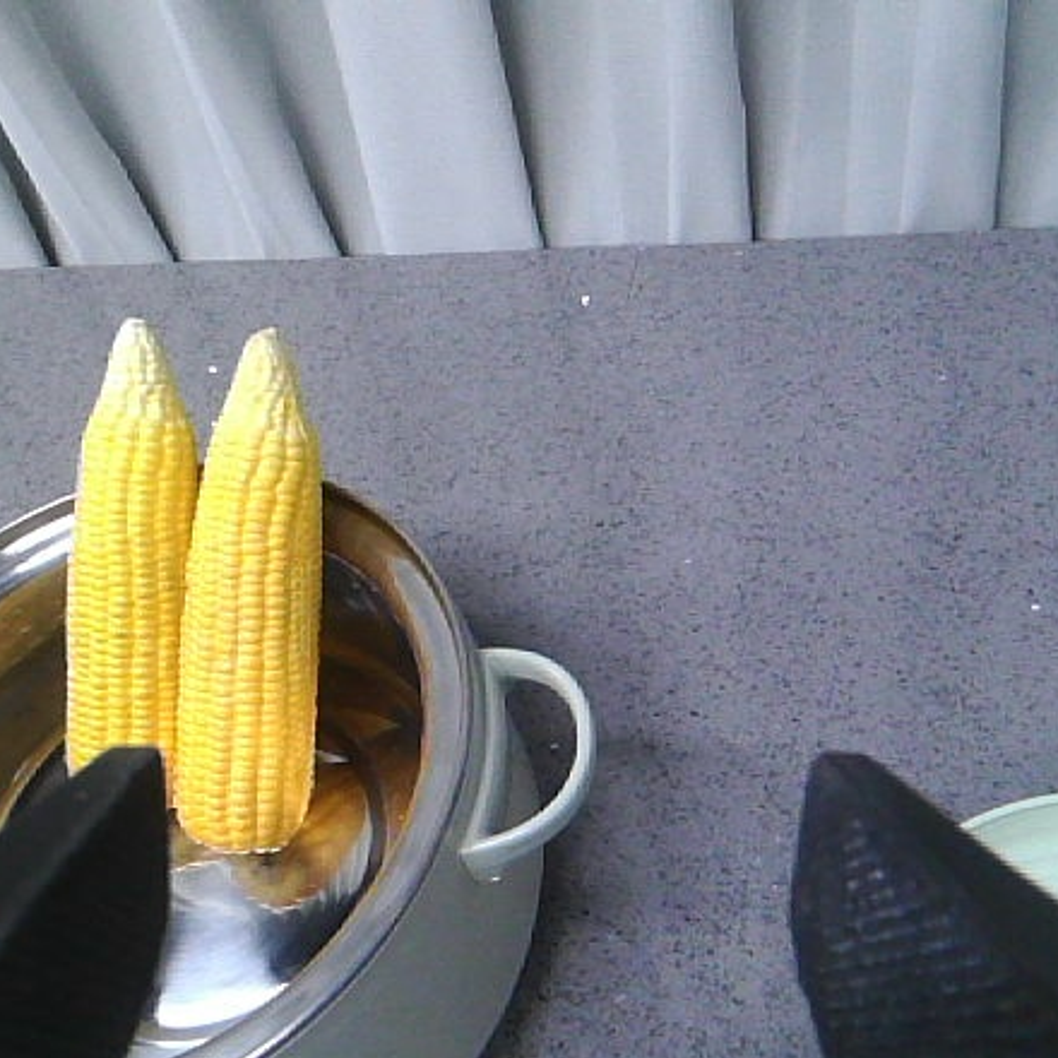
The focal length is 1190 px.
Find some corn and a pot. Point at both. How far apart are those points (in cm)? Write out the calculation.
Corn: at (256, 554), depth ≈ 39.7 cm
Pot: at (340, 967), depth ≈ 32.4 cm
Difference in the image plane ≈ 11.7 cm
Depth difference = 39.7 - 32.4 = 7.3 cm
Straight-line distance = sqrt(difference in the image plane^2 + depth difference^2) = sqrt(11.7^2 + 7.3^2) = 13.8 cm
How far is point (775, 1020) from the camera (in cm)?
42.0
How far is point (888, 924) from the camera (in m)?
0.098
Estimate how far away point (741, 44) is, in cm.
60.3
